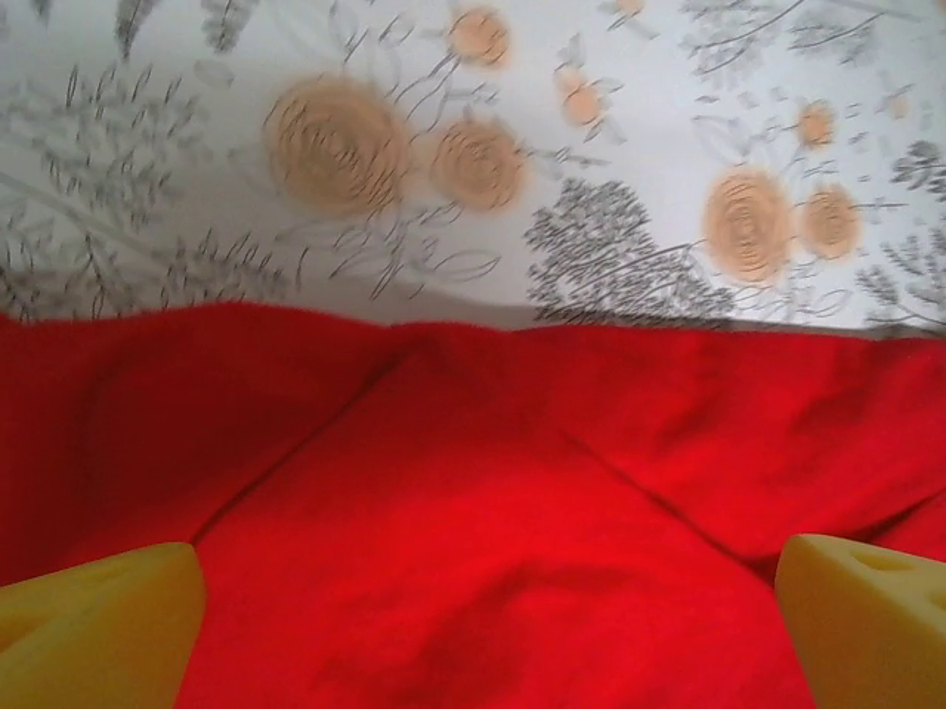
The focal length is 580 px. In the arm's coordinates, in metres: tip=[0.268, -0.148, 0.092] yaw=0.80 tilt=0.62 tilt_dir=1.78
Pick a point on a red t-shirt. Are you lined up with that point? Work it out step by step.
Red t-shirt: pixel (489, 547)
Where the gripper would land if lowered straight down: (408, 503)
Error right in the picture ≈ 0.022 m
Error up in the picture ≈ -0.014 m
Picture right, in the arm's axes = (cos(yaw), sin(yaw)) = (cos(0.80), sin(0.80)) = (0.697, 0.717)
Picture up, in the arm's axes = (-sin(yaw), cos(yaw)) = (-0.717, 0.697)
Move = error right * picture right + error up * picture up = 0.022 * (0.697, 0.717) + (-0.014) * (-0.717, 0.697) = (0.025, 0.006) m
Target = tip + move = (0.268, -0.148) + (0.025, 0.006) = (0.293, -0.142) m
Distance to move = sqrt(0.025^2 + 0.006^2) = 0.026 m
Lined up (within 0.02 m)? 0.026 >= 0.02, so no
